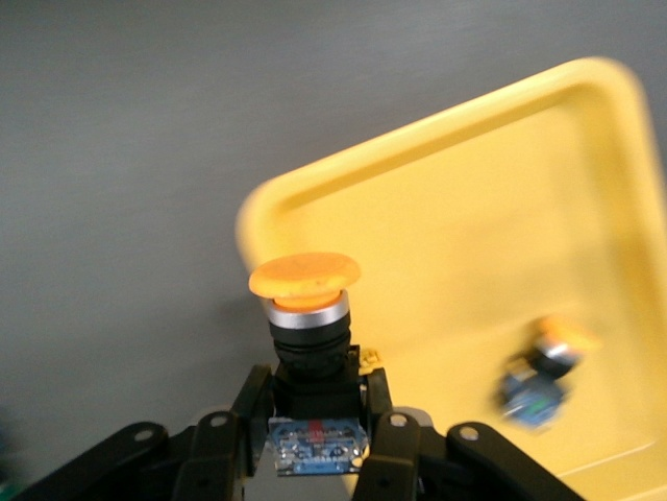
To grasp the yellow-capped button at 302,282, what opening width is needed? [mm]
36
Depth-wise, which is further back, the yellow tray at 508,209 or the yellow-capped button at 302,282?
yellow tray
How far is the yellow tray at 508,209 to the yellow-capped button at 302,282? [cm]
20.8
